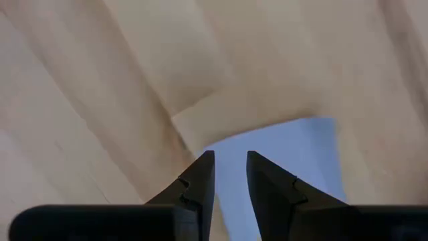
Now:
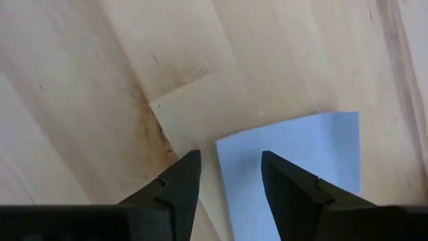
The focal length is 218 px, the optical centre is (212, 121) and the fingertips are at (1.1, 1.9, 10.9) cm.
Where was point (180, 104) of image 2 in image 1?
[193, 117]
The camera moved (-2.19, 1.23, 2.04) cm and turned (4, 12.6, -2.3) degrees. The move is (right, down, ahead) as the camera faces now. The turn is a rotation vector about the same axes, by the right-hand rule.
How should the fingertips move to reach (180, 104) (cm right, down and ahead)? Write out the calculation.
Match in image 1: (193, 117)
Lens distortion: small
Corrected for the turn = (193, 117) rotated by (-4, -12.6, 2.3) degrees = (143, 131)
Parallax in x = 143 - 180 = -37 px
Pixels from centre = 143 - 212 = -69 px
Depth = (focal length * move right - pixels from centre * move ahead) / parallax = (218 * (-2.19) - (-69) * 2.04) / (-37) = (-477.42 - (-140.76)) / (-37) = -336.66 / (-37) = 9.1 cm
Right of the camera = (x - centre x) * depth / focal length = (180 - 212) * 9.1 / 218 = -1.3 cm
Down from the camera = (y - centre y) * depth / focal length = (104 - 121) * 9.1 / 218 = -0.7 cm
Offset = (right, down, depth) - fingertips = (-1.3, -0.7, 9.1) - (1.1, 1.9, 10.9) = (-2.4, -2.6, -1.8) cm
If I closed now, would that point be between the fingertips? no
